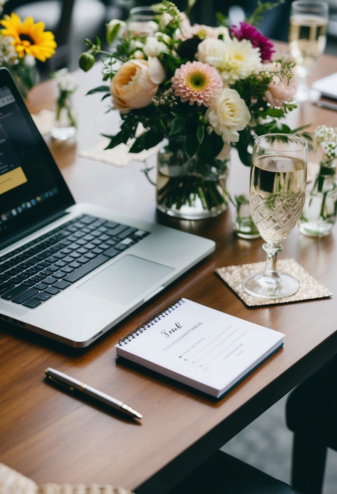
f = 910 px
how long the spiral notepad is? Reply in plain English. About 6.8 in, I think.
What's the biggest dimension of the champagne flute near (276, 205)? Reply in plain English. Roughly 7.6 in at its longest.
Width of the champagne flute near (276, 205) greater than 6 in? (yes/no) no
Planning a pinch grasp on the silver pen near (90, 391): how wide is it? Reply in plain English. 0.4 in
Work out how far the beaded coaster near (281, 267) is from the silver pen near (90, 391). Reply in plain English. I'd say 13.4 in.
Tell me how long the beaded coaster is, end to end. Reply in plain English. That's around 5.7 in.
